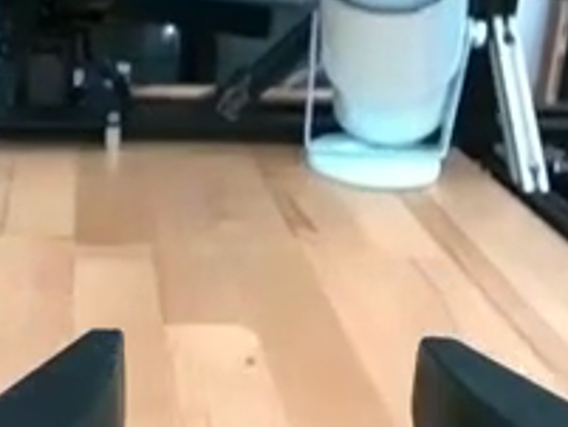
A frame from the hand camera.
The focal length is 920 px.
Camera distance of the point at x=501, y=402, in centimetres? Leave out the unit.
8.9
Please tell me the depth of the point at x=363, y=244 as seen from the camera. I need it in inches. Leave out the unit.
19.3
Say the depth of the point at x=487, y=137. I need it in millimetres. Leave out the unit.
653
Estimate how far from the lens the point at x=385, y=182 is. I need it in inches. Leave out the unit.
22.2
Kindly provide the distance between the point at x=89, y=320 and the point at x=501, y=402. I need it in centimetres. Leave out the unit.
33.2
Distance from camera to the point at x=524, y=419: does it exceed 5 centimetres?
yes
